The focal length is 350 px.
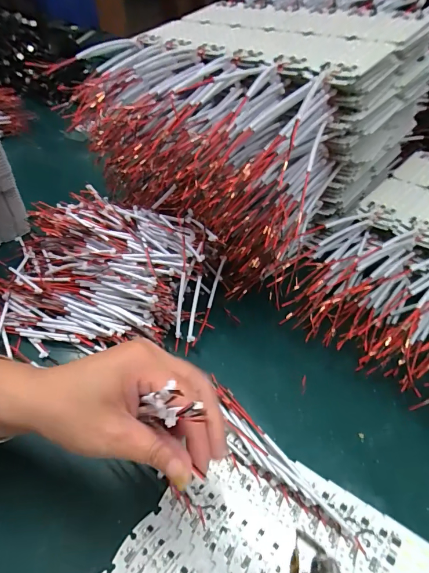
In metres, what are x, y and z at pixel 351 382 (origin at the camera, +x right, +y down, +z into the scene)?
(0.141, 0.100, 0.365)

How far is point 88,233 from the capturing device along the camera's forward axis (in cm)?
41.8

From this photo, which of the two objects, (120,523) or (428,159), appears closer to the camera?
(120,523)

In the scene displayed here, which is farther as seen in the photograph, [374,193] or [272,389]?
[374,193]

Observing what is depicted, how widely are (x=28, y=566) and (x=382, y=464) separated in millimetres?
304

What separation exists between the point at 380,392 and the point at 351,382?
0.091ft

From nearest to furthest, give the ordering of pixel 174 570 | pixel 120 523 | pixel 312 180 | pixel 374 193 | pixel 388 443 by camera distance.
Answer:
pixel 174 570
pixel 120 523
pixel 388 443
pixel 312 180
pixel 374 193

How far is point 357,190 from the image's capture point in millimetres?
472

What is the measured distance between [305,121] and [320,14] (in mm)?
219

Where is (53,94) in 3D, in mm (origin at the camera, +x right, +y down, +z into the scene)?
(-418, -492, 894)

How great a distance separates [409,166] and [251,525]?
1.572 ft

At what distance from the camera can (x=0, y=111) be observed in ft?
2.609

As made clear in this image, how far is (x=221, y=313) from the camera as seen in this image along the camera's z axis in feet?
1.418

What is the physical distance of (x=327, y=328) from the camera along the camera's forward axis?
0.405 metres

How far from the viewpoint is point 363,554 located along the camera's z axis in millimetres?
239

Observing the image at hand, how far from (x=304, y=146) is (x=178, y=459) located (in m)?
0.298

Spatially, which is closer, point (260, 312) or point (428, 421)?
point (428, 421)

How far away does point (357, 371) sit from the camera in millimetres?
372

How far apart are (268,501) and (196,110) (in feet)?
1.263

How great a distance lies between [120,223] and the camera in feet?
1.366

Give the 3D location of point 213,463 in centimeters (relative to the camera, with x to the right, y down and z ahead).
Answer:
(-0.2, 15.8, 30.6)

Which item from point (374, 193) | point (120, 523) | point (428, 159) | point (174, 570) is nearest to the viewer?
point (174, 570)

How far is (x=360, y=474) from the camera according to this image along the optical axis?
301mm
